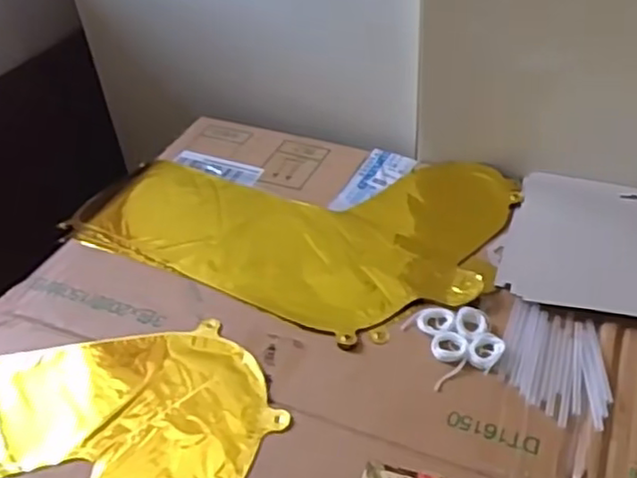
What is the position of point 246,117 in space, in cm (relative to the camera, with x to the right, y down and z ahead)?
(-12.0, -20.4, 116.6)

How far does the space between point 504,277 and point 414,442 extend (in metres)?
0.178

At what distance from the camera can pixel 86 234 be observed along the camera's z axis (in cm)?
69.2

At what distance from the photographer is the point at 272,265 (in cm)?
62.2

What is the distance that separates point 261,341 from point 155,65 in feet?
2.111

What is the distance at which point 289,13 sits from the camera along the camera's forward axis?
3.627ft

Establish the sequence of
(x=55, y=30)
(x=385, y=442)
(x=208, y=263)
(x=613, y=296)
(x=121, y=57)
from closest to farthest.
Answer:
1. (x=385, y=442)
2. (x=613, y=296)
3. (x=208, y=263)
4. (x=121, y=57)
5. (x=55, y=30)

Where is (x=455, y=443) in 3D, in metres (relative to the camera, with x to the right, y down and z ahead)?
(0.094, 0.140, 0.474)

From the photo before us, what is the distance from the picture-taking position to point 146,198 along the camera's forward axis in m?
0.723

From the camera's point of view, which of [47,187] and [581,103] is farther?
[47,187]

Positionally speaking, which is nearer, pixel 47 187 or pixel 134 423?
pixel 134 423

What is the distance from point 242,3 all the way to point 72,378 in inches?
27.93

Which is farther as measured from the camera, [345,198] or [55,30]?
[55,30]

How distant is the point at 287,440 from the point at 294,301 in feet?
0.432

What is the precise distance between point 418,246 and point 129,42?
615mm

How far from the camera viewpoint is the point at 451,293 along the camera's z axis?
57.4 centimetres

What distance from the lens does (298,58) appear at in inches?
44.96

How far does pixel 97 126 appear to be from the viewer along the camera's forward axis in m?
1.285

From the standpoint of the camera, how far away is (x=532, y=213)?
647 mm

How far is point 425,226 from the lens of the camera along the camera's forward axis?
0.649 meters

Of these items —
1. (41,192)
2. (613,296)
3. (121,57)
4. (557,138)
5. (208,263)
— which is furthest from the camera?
(41,192)

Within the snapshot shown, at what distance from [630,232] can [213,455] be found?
406mm

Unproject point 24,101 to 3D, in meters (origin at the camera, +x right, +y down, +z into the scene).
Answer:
(-0.457, -0.216, 1.112)
